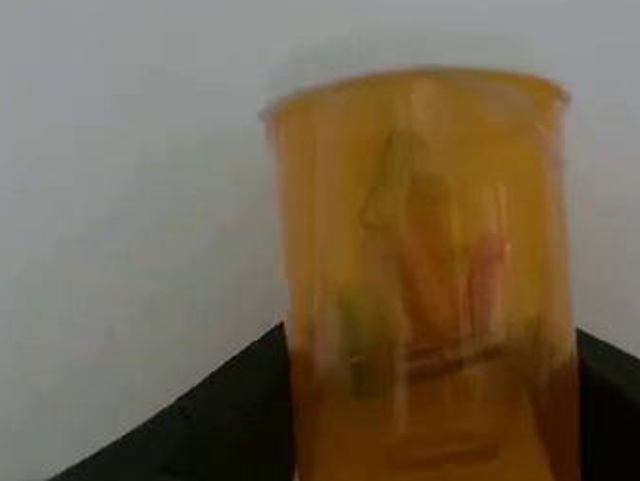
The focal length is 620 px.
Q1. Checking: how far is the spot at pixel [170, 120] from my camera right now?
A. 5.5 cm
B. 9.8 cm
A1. B. 9.8 cm

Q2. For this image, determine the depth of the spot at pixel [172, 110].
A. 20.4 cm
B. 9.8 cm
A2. B. 9.8 cm

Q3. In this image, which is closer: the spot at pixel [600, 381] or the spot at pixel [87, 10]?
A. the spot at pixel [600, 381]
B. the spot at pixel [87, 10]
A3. A. the spot at pixel [600, 381]

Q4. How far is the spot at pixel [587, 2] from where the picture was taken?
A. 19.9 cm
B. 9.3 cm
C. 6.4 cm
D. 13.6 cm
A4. B. 9.3 cm

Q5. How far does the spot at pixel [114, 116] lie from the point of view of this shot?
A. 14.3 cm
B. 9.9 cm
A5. B. 9.9 cm

